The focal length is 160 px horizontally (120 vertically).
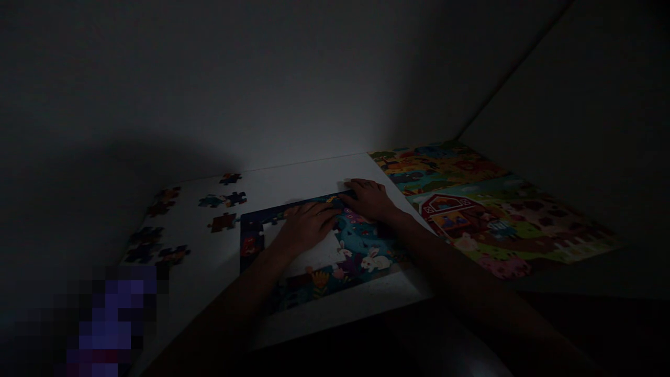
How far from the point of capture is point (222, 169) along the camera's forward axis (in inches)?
18.89

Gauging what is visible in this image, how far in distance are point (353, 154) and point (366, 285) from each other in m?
0.435

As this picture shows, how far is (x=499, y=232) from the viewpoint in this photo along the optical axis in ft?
1.031

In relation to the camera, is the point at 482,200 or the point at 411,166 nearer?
the point at 482,200

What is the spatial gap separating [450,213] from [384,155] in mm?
275

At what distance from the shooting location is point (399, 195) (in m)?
0.387

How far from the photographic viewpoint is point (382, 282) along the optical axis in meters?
0.259

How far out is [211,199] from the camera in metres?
0.401

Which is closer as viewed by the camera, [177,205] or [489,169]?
[177,205]

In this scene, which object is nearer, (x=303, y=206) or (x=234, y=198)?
(x=303, y=206)

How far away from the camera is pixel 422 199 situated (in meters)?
0.374

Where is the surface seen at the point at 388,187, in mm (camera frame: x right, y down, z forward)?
(140, -6, 408)

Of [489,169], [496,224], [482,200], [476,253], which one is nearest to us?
[476,253]

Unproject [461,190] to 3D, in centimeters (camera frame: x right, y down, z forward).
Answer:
(31.0, 0.5, 39.2)

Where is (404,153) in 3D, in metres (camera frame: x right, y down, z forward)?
(0.225, -0.147, 0.507)

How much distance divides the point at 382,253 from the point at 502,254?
20.7cm

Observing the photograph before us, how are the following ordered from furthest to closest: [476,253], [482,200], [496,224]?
[482,200]
[496,224]
[476,253]

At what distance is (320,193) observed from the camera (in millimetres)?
401

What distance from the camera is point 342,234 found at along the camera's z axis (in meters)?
0.319

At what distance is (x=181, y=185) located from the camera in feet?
1.476

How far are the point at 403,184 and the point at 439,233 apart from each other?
0.538 feet

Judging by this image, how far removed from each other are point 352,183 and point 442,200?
0.212 metres

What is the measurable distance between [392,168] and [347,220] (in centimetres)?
24.2
